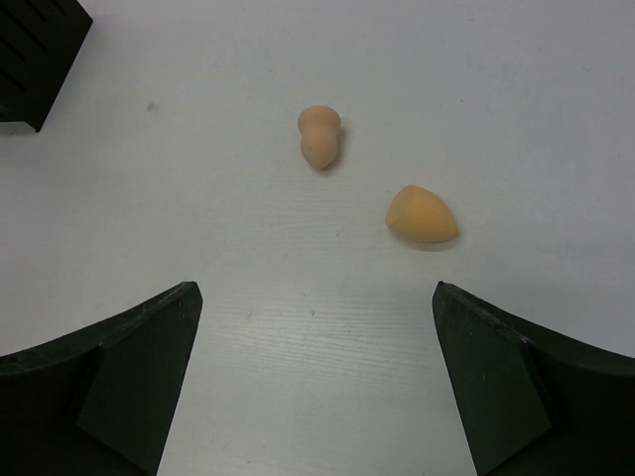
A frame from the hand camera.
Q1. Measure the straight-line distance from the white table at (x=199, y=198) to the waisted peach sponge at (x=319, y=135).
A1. Approximately 130 mm.

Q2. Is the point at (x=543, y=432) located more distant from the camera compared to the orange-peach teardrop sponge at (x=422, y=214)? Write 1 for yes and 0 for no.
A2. 0

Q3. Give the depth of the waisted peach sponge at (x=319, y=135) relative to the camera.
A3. The depth is 335 mm.

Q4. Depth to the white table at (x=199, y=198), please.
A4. Close to 373 mm.

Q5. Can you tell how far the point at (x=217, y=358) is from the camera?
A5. Its depth is about 307 mm.

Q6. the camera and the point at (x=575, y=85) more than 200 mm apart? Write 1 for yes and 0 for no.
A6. 1

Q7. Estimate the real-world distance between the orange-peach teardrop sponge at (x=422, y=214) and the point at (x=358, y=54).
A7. Somewhere around 214 mm.

